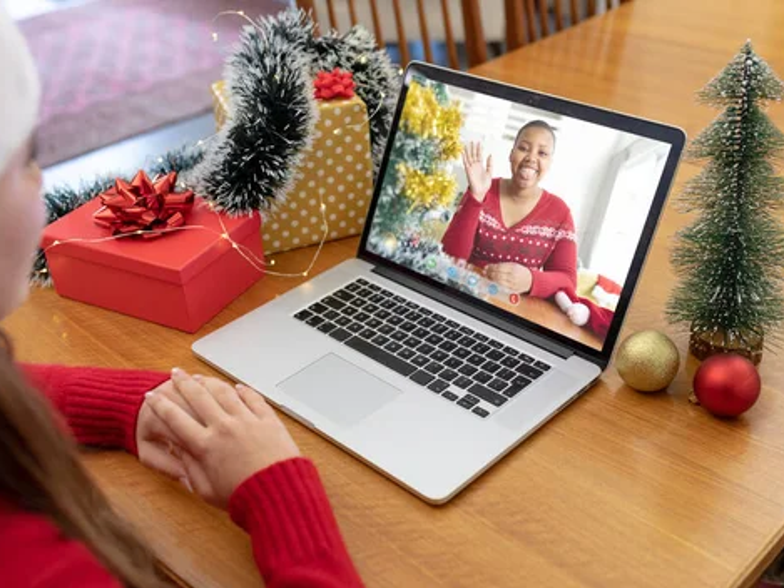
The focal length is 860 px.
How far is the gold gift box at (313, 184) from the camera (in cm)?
104.1
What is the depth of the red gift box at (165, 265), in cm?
94.1
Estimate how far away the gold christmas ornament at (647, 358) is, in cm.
80.4
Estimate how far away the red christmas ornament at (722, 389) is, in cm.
76.3
